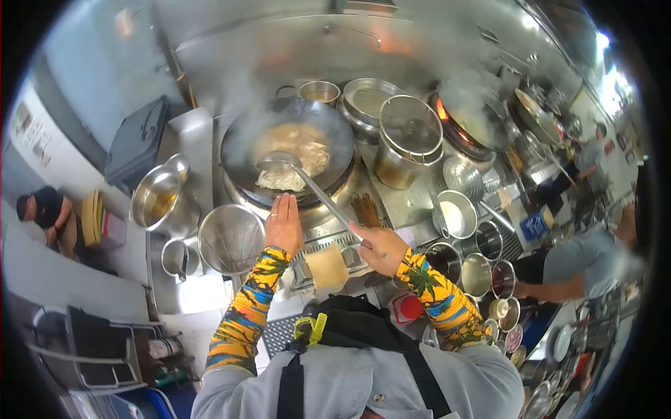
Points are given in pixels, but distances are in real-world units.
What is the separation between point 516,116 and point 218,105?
201.4 centimetres

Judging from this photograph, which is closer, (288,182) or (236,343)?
(236,343)

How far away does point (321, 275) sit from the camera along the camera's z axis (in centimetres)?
65.4

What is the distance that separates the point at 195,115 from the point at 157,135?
23.9 centimetres

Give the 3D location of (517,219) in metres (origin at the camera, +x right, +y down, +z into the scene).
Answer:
(2.119, 0.080, 1.633)

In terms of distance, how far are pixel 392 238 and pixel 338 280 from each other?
13.45 inches

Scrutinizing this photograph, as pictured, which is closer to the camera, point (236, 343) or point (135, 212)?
point (236, 343)

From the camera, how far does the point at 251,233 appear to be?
2.451 feet

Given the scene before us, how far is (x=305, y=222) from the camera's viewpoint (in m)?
0.743

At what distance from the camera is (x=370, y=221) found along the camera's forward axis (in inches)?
27.79

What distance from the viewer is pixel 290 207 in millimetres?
491

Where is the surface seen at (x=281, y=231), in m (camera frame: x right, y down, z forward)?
(-0.093, 0.042, 0.455)

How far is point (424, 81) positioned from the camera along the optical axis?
3.292ft

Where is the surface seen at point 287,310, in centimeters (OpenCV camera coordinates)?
(-25.9, 69.1, 136.7)

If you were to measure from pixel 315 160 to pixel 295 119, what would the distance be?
0.670 feet

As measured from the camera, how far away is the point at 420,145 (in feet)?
2.141

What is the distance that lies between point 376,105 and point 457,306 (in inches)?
34.31

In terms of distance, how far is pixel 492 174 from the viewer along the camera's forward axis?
3.112 ft

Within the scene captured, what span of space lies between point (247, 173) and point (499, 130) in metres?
1.187

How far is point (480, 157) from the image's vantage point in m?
0.818

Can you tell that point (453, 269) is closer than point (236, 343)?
No
